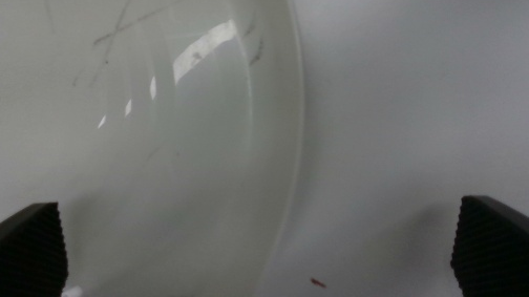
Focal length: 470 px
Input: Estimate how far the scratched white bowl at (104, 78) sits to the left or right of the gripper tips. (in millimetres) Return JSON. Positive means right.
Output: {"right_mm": -46}
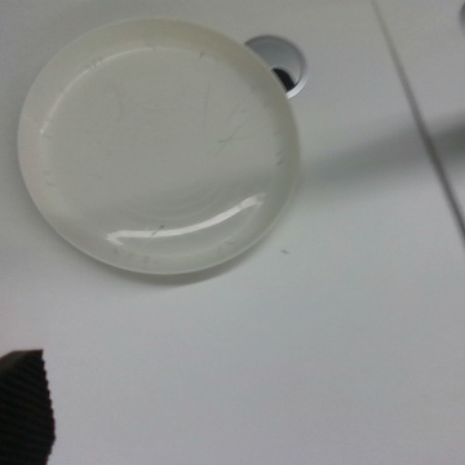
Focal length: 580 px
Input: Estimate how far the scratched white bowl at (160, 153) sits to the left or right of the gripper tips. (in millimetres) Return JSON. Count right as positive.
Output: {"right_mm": -84}
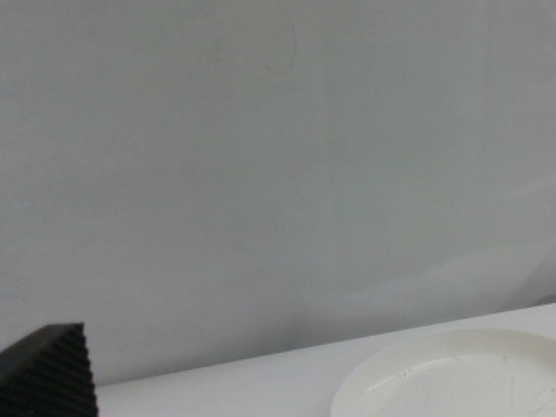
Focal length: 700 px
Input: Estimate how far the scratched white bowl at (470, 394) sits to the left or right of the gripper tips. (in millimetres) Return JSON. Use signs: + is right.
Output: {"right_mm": 72}
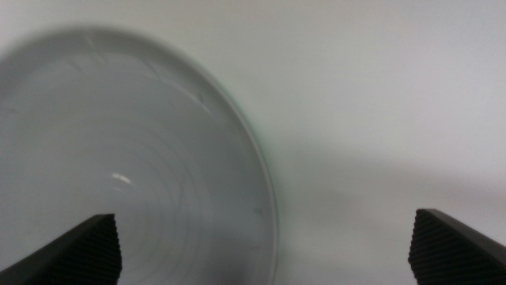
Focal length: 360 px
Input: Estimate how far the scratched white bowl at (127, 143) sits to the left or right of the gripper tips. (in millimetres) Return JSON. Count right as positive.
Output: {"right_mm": -67}
